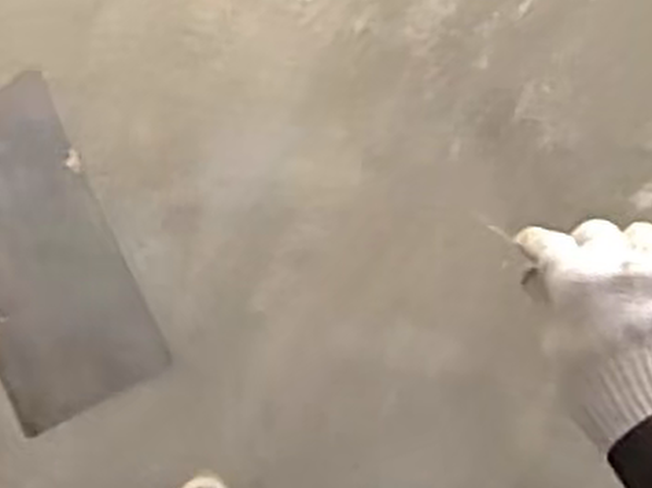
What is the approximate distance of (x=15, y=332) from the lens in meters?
0.43

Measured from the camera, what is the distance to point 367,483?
146.7 cm

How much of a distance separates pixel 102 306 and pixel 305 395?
40.89 inches

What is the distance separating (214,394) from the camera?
1.45m

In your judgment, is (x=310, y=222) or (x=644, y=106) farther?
(x=644, y=106)

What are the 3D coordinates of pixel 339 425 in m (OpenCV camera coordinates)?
(0.018, 0.253, 1.469)

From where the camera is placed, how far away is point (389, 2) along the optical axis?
158.7 centimetres

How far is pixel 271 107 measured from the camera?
1.52 meters

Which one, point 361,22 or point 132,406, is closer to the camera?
point 132,406

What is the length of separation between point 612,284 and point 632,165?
109.8 cm

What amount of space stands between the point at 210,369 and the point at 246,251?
17.3 cm

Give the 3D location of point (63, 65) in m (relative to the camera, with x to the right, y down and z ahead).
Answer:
(-0.376, -0.257, 1.478)

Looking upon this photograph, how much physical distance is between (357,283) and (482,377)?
216 millimetres

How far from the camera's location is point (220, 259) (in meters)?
1.47

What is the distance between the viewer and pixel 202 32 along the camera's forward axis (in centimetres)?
153.4

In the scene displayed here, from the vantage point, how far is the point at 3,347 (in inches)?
16.66

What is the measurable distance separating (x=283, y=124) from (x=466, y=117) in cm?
27.2

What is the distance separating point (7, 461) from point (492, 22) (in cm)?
94.3

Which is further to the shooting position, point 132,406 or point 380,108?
point 380,108

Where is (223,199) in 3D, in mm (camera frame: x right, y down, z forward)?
(-147, -64, 1491)

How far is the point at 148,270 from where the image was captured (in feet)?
4.71
